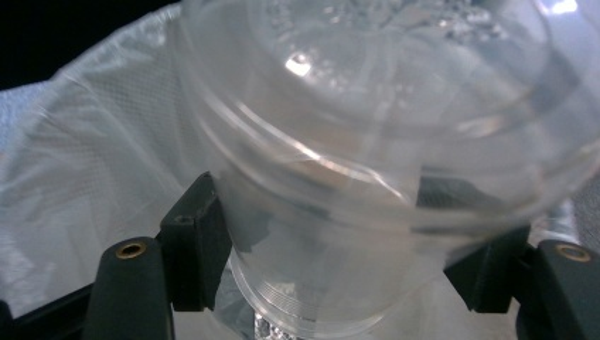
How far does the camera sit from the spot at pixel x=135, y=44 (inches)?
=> 6.6 inches
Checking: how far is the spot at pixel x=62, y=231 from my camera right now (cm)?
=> 13.5 centimetres
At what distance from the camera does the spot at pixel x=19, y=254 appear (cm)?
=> 11.0 centimetres
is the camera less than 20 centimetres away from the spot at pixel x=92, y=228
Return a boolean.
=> true
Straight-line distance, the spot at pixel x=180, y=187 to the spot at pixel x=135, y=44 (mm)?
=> 104 millimetres
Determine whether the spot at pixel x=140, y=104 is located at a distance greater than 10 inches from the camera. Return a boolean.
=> false
